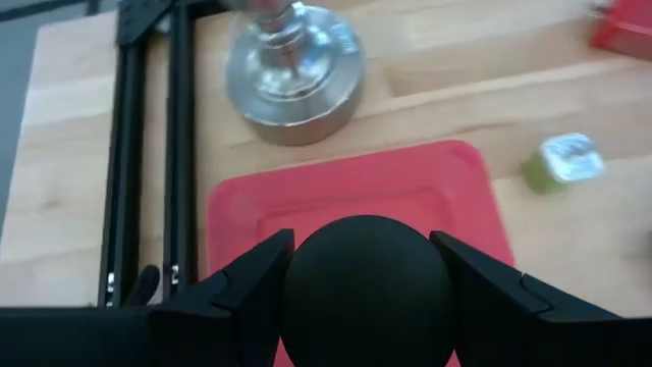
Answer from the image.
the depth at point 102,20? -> 15.0 in from the camera.
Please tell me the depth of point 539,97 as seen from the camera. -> 11.4 in, roughly.
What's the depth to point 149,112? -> Depth: 13.1 in.
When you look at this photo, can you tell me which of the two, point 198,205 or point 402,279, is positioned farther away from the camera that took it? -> I think point 198,205.
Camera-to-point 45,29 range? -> Approximately 15.4 in.
